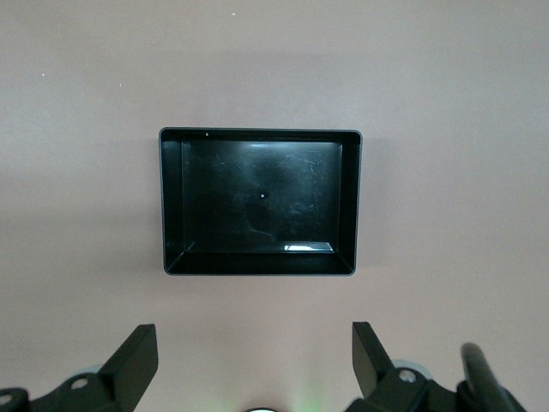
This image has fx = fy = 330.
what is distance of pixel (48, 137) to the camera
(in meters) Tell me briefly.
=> Pixel (48, 137) lies at roughly 0.613 m from the camera.
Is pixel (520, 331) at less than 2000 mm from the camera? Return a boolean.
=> true
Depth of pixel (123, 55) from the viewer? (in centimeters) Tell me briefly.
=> Relative to the camera, pixel (123, 55) sits at a depth of 59.4 cm.
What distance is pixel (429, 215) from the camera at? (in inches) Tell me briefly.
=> Pixel (429, 215) appears at a camera distance of 25.6 in.
